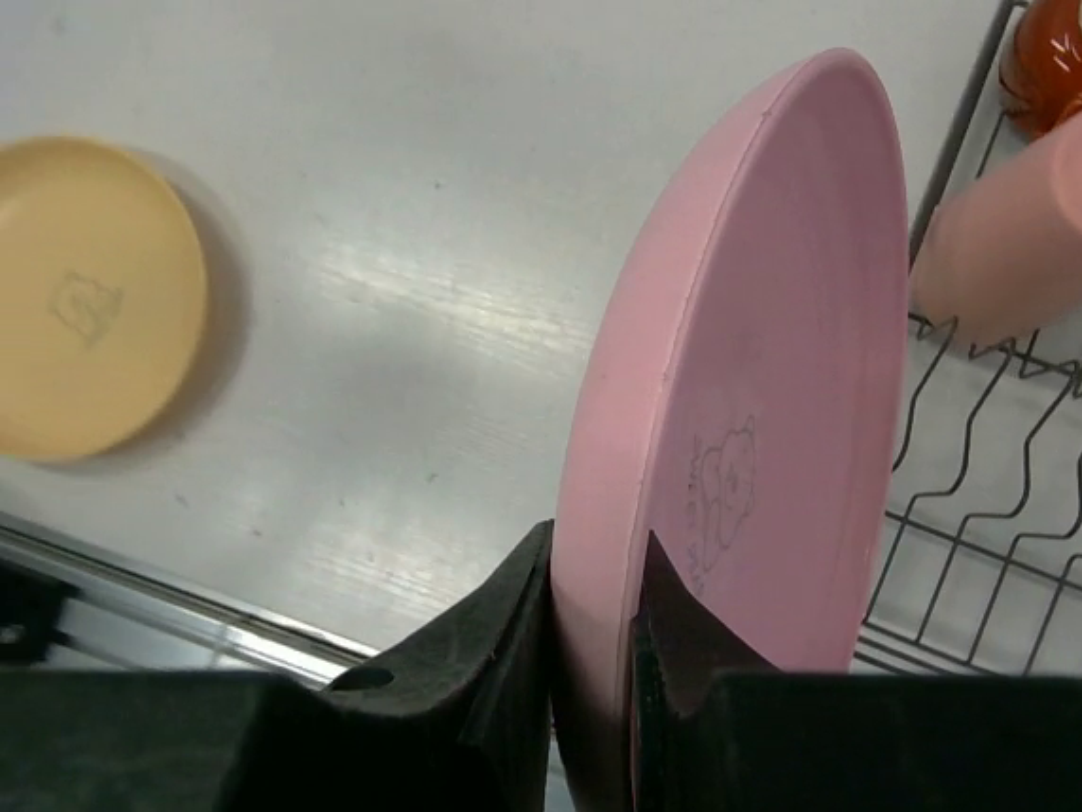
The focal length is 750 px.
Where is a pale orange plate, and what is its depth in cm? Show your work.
Position in the image: (103, 265)
Opposite edges: (104, 146), (104, 449)
Size in the image = 449 - 146 = 303 px
Actual size ≈ 18.7 cm
Depth = focal length × actual size / size in the image = 750 × 18.7 / 303 = 46.3 cm
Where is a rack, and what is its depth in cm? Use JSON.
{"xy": [1048, 549], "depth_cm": 42.5}
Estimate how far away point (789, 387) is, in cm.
20.7
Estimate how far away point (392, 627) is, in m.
0.448
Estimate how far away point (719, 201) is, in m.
0.108
